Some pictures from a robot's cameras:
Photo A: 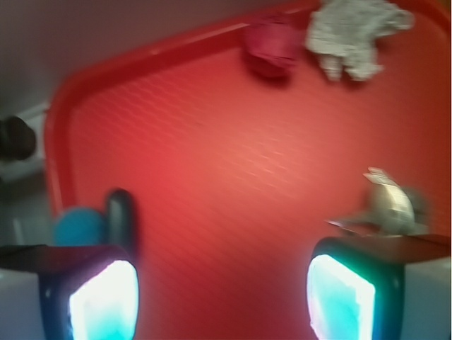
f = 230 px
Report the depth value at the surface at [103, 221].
around 7.5 in
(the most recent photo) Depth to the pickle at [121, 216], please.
around 7.4 in
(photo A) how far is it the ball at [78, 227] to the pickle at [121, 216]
around 1.4 in
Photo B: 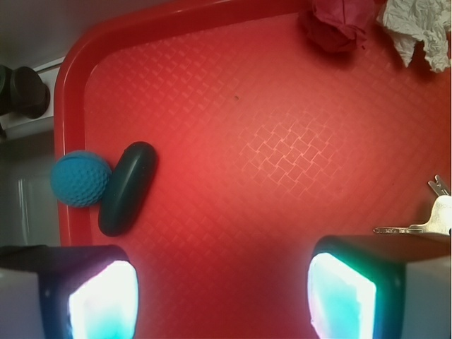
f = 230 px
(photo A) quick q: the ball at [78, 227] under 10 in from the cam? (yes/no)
yes
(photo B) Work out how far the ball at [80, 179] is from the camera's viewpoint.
around 6.2 in
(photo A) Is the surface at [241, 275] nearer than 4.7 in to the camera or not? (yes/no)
no
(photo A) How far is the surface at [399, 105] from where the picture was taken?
around 7.1 in
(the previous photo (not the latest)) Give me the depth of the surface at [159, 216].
around 8.0 in
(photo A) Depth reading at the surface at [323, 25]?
around 7.0 in
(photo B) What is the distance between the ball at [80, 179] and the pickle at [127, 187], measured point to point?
around 1.3 in
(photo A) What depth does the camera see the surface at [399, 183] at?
around 6.9 in
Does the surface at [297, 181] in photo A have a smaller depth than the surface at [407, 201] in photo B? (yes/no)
no
